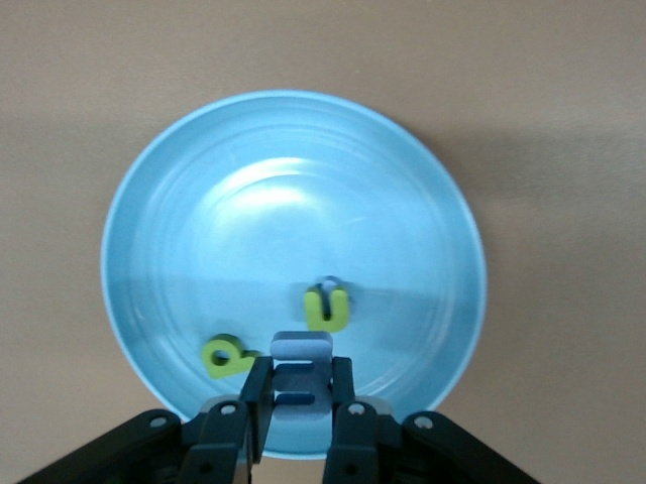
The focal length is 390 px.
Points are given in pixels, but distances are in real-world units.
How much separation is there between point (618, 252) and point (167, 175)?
242 millimetres

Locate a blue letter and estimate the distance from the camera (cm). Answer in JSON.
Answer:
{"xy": [301, 365], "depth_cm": 14.8}

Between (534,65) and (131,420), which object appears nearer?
(131,420)

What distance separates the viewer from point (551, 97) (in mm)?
192

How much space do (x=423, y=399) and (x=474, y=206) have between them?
108 mm

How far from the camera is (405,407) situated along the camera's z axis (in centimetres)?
21.6

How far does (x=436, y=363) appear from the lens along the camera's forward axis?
0.211 meters

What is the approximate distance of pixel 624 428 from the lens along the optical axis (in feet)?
0.750

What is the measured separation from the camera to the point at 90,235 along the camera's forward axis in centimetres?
23.2

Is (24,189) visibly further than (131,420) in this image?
Yes

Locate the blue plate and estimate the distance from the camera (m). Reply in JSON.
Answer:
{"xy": [293, 202], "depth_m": 0.213}

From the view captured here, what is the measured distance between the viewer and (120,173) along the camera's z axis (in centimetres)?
22.2

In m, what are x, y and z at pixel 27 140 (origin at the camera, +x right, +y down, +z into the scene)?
(-0.171, -0.061, 0.222)

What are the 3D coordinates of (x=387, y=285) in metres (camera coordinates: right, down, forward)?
(0.034, 0.022, 0.218)

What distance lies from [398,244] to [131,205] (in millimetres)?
142

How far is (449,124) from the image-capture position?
200 millimetres

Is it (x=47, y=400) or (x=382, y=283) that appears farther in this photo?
(x=47, y=400)

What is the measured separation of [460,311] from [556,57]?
133 millimetres

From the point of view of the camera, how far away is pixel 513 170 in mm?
202
